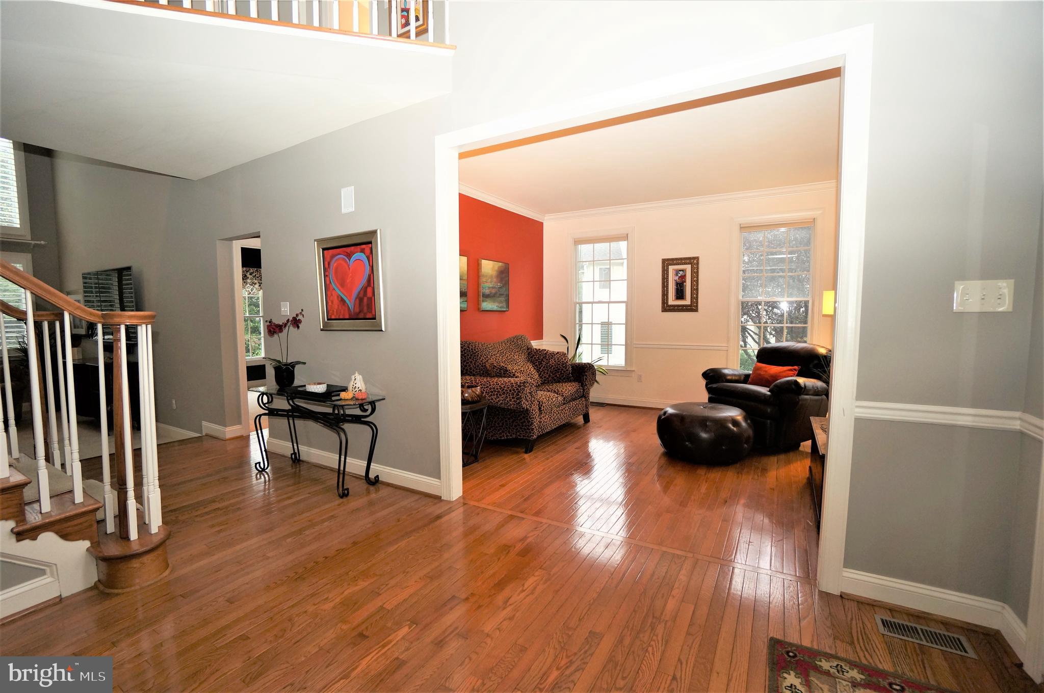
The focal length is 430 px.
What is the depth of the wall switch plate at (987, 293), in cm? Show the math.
Opposite edges: (953, 295), (1013, 295)
True size ≈ 24.0 cm
Size in pixels = 1013 - 953 = 60 px
Depth = focal length · true size / size in pixels = 430 · 24.0 / 60 = 172.0 cm
